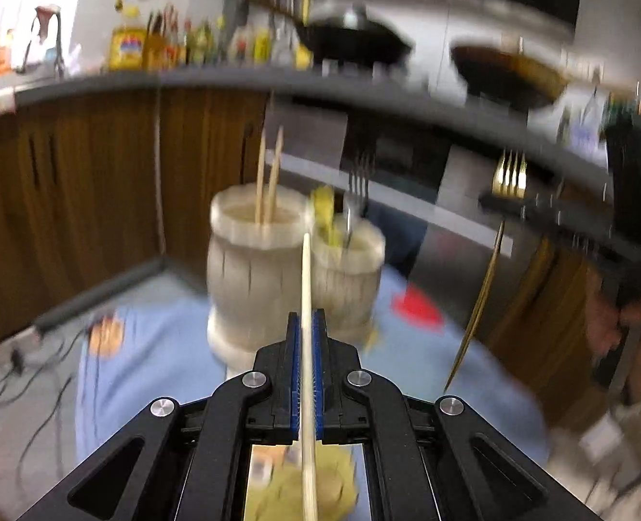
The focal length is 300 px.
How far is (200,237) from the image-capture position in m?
0.879

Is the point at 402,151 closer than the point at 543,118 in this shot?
Yes

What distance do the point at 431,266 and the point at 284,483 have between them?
44.2cm

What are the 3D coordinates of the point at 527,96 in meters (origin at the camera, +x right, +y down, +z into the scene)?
(0.463, -0.353, 0.462)

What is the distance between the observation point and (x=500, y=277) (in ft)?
1.505

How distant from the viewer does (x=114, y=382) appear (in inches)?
8.39

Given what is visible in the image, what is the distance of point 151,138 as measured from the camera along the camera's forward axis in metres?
0.804

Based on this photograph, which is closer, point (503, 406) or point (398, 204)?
point (503, 406)

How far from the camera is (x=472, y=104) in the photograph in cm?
35.4

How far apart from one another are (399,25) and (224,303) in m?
1.093

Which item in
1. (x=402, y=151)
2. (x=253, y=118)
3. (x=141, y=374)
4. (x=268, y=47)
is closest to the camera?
(x=141, y=374)

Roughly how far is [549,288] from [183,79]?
0.955 meters

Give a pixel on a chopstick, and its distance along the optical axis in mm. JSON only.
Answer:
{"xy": [307, 278], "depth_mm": 157}

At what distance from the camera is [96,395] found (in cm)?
19.4

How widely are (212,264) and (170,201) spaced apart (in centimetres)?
81.9

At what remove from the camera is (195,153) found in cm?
74.5

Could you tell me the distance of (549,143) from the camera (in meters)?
0.314

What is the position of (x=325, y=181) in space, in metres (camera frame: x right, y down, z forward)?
(0.010, -0.143, 0.527)
